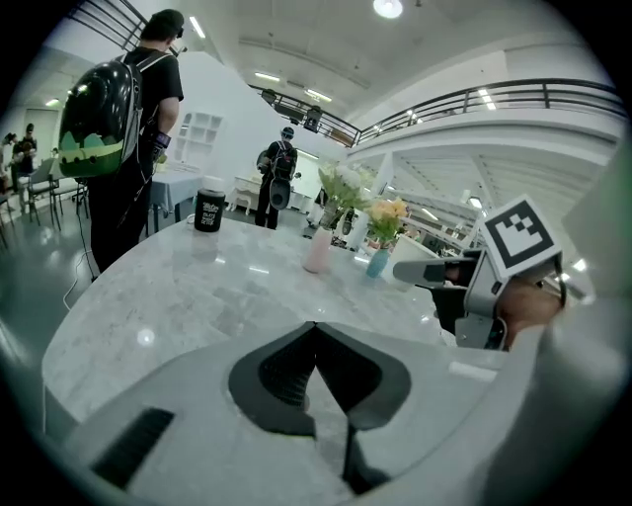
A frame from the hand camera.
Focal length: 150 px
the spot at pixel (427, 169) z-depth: 2.88m
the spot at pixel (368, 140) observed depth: 3.40m
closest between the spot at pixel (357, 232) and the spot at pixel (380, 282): the spot at pixel (380, 282)
